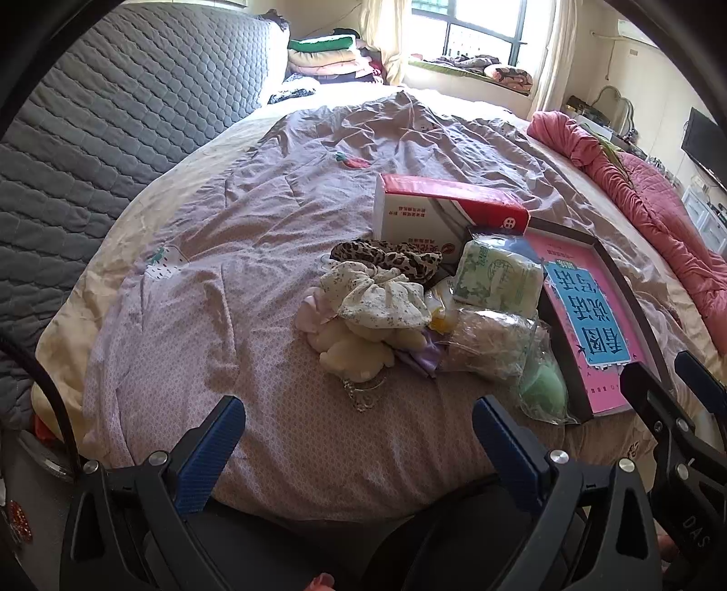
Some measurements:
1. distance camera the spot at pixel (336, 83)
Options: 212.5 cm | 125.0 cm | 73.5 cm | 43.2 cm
125.0 cm
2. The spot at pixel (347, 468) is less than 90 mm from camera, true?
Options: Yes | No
No
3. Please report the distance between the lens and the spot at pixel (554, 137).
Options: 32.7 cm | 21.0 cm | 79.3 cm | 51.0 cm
79.3 cm
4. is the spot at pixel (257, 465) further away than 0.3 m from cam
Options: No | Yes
No
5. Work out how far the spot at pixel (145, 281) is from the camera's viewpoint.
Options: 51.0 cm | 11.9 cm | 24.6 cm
24.6 cm
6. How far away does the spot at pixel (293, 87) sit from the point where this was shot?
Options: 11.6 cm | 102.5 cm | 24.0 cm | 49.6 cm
102.5 cm
